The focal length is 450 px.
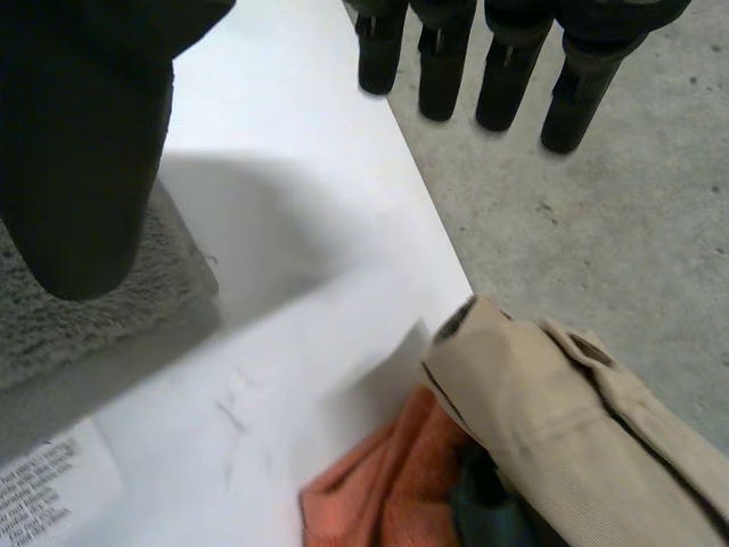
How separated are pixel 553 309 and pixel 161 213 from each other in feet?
1.427

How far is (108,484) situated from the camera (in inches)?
5.17

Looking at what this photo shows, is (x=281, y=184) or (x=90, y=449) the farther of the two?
(x=281, y=184)

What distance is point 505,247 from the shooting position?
0.500 meters

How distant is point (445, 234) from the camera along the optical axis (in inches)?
20.07

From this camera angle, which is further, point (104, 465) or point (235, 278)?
point (235, 278)

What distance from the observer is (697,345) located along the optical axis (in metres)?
0.445

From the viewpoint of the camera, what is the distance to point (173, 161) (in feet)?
0.656

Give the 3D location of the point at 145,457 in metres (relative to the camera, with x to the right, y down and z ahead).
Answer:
(-0.069, 0.060, 0.142)

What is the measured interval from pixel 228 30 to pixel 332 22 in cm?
20.2

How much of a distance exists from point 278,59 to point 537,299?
1.188 feet

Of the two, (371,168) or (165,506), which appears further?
(371,168)

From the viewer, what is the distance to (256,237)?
0.227 metres

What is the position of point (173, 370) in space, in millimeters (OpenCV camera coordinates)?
(-67, 37, 162)

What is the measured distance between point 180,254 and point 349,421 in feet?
0.381

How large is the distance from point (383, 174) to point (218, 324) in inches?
10.23

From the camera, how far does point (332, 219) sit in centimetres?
29.7

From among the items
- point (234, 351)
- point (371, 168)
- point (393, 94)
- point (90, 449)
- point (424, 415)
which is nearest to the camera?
point (90, 449)

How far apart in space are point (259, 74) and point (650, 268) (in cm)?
40.9

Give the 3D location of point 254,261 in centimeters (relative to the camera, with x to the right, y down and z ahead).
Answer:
(-5.1, -0.4, 21.9)

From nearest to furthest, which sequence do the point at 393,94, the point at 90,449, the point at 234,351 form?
1. the point at 90,449
2. the point at 234,351
3. the point at 393,94

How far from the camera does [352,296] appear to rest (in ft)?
0.916

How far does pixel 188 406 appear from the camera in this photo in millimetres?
161
